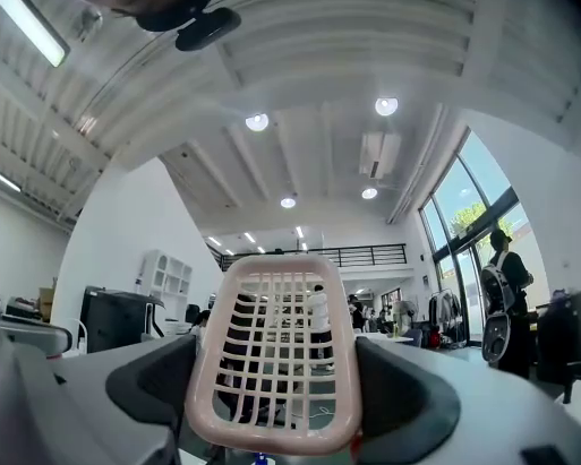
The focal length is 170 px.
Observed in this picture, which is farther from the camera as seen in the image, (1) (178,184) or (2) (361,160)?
(1) (178,184)

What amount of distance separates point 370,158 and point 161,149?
4.79 meters

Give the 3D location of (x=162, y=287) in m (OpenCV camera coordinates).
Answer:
(-2.029, 0.843, 2.187)

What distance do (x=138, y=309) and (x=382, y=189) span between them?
7142 mm

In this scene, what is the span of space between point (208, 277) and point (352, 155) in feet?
17.40

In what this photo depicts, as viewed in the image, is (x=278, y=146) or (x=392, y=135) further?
(x=278, y=146)

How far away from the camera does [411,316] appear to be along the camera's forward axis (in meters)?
4.24

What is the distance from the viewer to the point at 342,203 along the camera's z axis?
22.629 feet

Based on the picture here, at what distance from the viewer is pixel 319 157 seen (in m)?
5.16

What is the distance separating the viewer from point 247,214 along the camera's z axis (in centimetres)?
726.8

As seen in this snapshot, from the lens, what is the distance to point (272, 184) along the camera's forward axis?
21.231 feet

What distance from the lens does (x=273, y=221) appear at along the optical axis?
7083 millimetres

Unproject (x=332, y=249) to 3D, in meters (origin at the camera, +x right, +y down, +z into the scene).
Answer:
(1.561, 0.614, 6.276)

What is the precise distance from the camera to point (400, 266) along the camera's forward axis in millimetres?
5504

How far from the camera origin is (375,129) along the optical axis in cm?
398.3

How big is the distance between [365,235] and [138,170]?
689.6 centimetres

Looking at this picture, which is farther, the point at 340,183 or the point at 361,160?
the point at 340,183

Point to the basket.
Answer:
[275,354]
